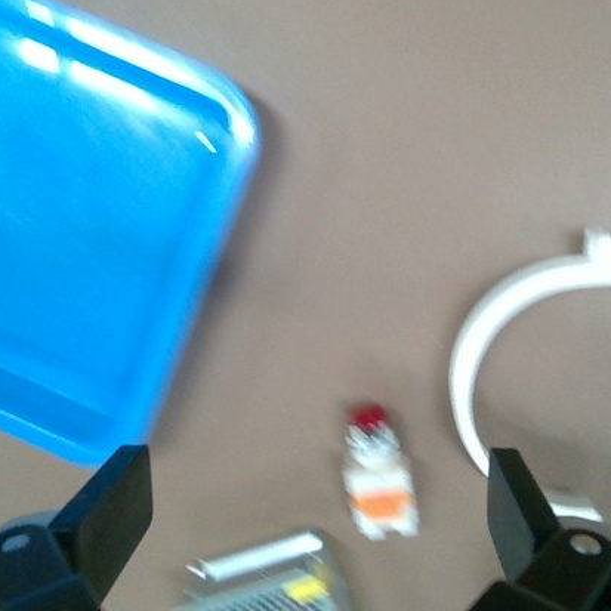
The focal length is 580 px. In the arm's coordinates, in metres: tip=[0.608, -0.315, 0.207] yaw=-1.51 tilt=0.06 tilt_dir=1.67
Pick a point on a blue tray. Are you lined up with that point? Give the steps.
Blue tray: pixel (65, 163)
Spot straight below the gripper: (357, 328)
Offset right in the image ≈ -0.189 m
Offset up in the image ≈ 0.112 m
Image right, in the arm's axes = (cos(yaw), sin(yaw)) = (cos(-1.51), sin(-1.51)) = (0.061, -0.998)
Image up, in the arm's axes = (-sin(yaw), cos(yaw)) = (0.998, 0.061)
Move = offset right × image right + offset up × image up = -0.189 × (0.061, -0.998) + 0.112 × (0.998, 0.061) = (0.100, 0.195) m
Goal = tip + move = (0.608, -0.315) + (0.100, 0.195) = (0.708, -0.120) m
Length of the move = √(0.100² + 0.195²) = 0.219 m
Lined up (within 0.02 m)? 0.219 ≥ 0.02, so no
